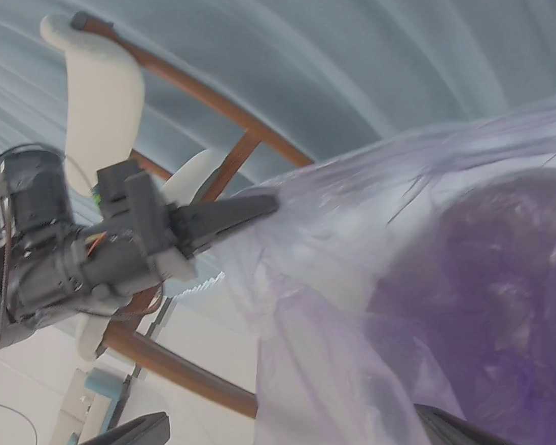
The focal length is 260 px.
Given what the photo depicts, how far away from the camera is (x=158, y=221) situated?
143 millimetres

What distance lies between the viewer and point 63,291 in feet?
0.495

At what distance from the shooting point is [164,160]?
0.782 meters

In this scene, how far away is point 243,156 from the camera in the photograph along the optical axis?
0.454m

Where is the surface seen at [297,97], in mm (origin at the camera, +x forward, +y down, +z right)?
(551, -267, 38)

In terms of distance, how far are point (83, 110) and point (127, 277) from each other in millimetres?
464

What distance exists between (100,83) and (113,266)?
397 mm

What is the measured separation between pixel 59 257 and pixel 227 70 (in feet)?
1.634

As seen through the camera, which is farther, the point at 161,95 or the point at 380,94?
the point at 161,95

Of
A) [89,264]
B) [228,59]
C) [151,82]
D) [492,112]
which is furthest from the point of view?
[151,82]

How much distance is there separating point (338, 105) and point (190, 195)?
404 millimetres

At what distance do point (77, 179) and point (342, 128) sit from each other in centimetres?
65.5

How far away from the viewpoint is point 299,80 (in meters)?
0.542

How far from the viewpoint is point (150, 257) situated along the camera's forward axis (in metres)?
0.140

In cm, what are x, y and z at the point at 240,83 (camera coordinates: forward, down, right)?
(53.4, -28.8, -7.8)

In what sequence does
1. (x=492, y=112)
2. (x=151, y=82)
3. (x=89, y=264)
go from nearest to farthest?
(x=89, y=264), (x=492, y=112), (x=151, y=82)

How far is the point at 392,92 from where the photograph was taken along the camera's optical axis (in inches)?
17.13

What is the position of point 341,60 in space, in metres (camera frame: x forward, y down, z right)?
(0.414, -0.275, 0.100)

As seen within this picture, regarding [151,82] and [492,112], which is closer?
[492,112]

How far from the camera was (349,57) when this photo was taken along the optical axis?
0.412 m

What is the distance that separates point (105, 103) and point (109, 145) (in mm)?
120

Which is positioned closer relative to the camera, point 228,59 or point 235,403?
point 235,403

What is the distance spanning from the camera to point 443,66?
0.400 metres
